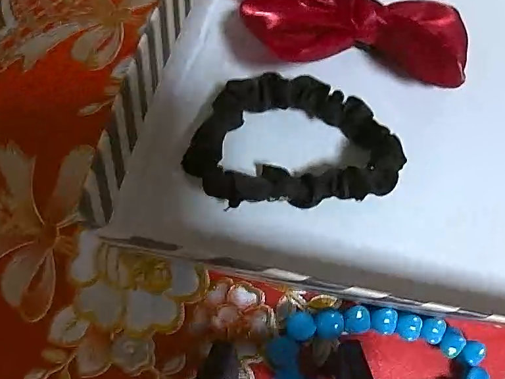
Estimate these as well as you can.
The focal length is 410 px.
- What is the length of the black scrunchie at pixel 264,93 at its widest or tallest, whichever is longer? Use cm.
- 7.0 centimeters
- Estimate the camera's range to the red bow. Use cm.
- 13.0 centimeters
